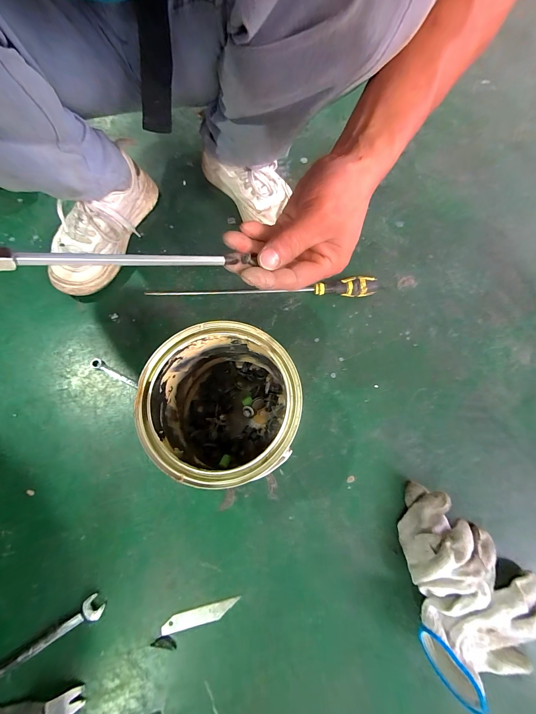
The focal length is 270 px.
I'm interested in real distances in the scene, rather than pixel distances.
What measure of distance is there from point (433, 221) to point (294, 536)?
60.4 cm

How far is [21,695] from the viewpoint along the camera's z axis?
306 mm

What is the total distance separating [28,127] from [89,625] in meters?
0.52

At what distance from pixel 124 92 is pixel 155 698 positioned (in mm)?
726

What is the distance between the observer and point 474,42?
8.44 inches

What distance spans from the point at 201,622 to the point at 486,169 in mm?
932

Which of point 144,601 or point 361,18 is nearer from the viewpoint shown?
point 361,18

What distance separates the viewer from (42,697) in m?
0.31

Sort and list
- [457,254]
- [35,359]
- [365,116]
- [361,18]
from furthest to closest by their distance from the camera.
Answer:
1. [457,254]
2. [35,359]
3. [365,116]
4. [361,18]

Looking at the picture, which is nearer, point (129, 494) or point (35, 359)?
point (129, 494)

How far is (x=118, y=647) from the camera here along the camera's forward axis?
0.32 m

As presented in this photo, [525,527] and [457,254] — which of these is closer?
[525,527]

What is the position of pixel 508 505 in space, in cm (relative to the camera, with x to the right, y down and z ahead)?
(33.3, 20.6, 37.8)

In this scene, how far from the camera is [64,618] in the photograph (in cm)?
32.5

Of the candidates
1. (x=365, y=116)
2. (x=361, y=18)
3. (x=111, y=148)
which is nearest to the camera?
(x=361, y=18)

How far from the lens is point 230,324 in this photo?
28.8 cm

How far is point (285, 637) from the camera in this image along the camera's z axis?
0.32 m

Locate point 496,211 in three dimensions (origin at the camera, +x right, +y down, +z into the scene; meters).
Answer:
(0.454, -0.290, 0.541)

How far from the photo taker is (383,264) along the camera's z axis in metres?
0.51

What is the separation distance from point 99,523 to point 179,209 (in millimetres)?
536

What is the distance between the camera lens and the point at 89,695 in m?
0.30

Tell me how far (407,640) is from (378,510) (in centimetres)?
13.7

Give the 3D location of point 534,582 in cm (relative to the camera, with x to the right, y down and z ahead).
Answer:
(32.4, 27.5, 33.2)
